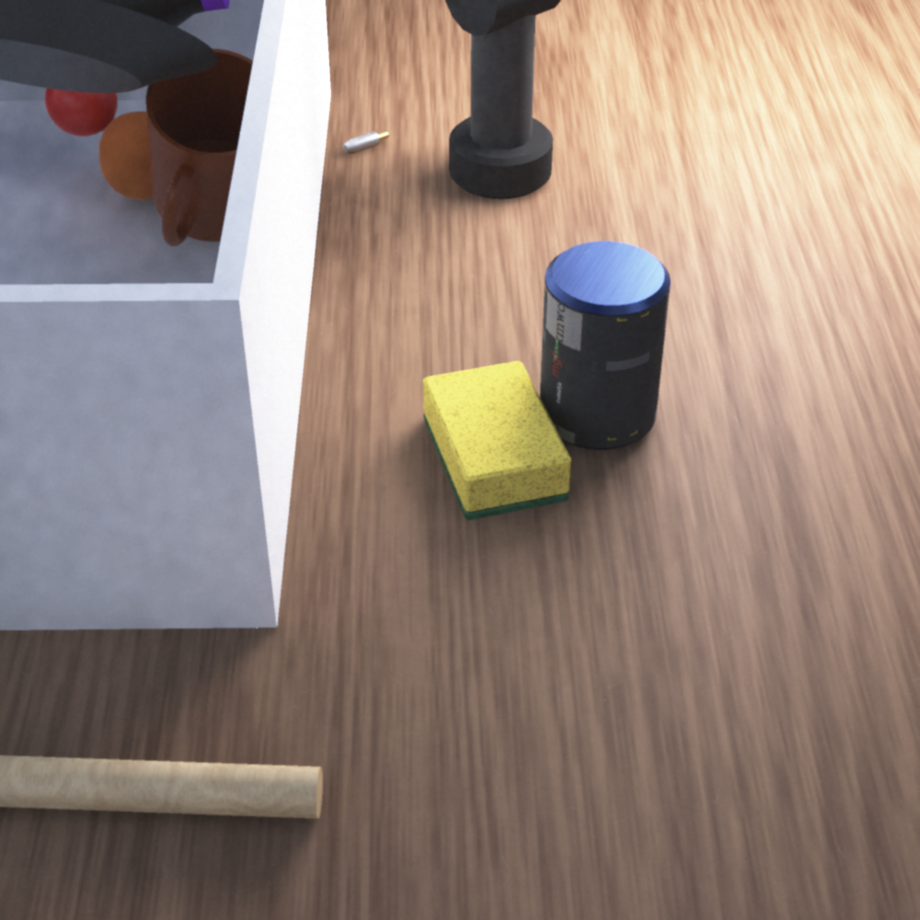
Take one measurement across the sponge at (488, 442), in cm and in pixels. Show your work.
True size ≈ 7.0 cm
Edges: (442, 461), (549, 417)
Apparent size = √((549 − 442)² + (461 − 417)²) = 116 px
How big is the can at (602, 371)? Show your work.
True size ≈ 12.7 cm
Edges: (598, 449), (609, 241)
Apparent size = √((609 − 598)² + (449 − 241)²) = 208 px
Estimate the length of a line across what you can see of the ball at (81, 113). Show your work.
True size ≈ 4.8 cm
Edges: (46, 111), (114, 115)
Apparent size = √((114 − 46)² + (115 − 111)²) = 68 px
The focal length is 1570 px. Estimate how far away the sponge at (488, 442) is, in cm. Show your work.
Distance from the camera = focal length × true size ÷ apparent size = 1570 × 7.0 ÷ 116 = 94.7 cm
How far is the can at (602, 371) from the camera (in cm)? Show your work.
Distance from the camera = focal length × true size ÷ apparent size = 1570 × 12.7 ÷ 208 = 95.9 cm
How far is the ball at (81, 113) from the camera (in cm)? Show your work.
Distance from the camera = focal length × true size ÷ apparent size = 1570 × 4.8 ÷ 68 = 110.8 cm
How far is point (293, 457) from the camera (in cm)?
96.4
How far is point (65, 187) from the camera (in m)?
1.193
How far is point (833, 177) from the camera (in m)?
1.209
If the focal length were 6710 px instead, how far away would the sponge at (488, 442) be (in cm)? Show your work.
Distance from the camera = focal length × true size ÷ apparent size = 6710 × 7.0 ÷ 116 = 404.9 cm
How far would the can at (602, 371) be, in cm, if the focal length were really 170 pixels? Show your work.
Distance from the camera = focal length × true size ÷ apparent size = 170 × 12.7 ÷ 208 = 10.4 cm
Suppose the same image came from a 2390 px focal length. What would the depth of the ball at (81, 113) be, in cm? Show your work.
Distance from the camera = focal length × true size ÷ apparent size = 2390 × 4.8 ÷ 68 = 168.7 cm
